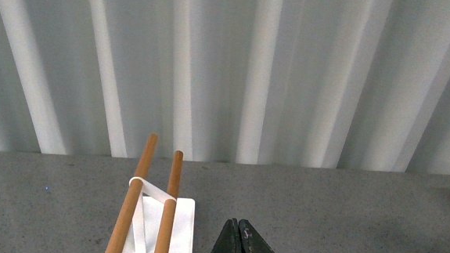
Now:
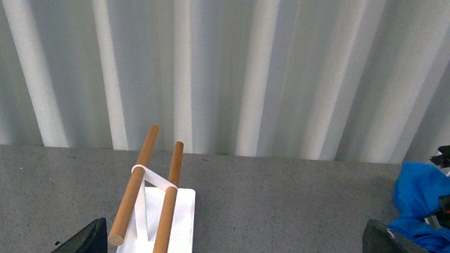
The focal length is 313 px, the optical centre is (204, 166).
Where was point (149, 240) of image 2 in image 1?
[148, 252]
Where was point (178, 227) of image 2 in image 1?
[178, 239]
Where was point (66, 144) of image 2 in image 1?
[64, 151]
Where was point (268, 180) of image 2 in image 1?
[270, 189]
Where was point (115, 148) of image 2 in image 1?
[113, 155]
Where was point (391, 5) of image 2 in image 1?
[395, 11]
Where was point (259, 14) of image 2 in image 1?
[260, 20]
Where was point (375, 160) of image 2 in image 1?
[378, 168]
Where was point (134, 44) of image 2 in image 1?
[133, 50]
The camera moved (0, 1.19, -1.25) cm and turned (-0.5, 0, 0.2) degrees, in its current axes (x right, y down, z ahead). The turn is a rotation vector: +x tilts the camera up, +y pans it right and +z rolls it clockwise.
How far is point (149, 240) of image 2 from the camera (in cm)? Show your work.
In image 1: (148, 252)
Lens distortion: small
With the camera's turn undone = (148, 252) rotated by (0.5, 0, -0.2) degrees = (148, 249)
Parallax in y = 249 − 240 = 9 px, too small to triangulate
Depth by eye ≈ 47.1 cm
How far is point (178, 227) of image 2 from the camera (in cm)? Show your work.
In image 1: (178, 239)
Lens distortion: small
With the camera's turn undone = (178, 239) rotated by (0.5, 0, -0.2) degrees = (178, 236)
Parallax in y = 236 − 227 = 9 px, too small to triangulate
Depth by eye ≈ 49.8 cm
